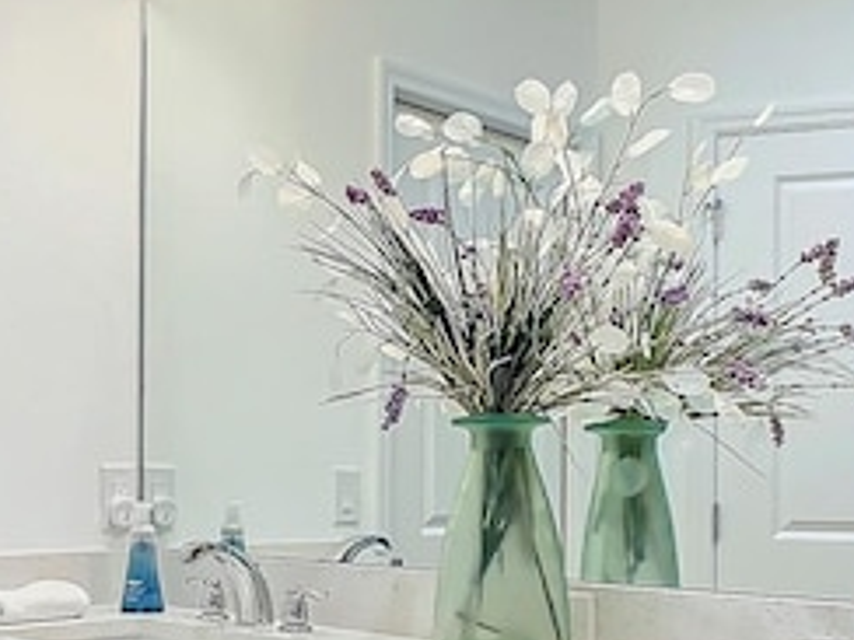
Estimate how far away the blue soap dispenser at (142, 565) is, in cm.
222.9
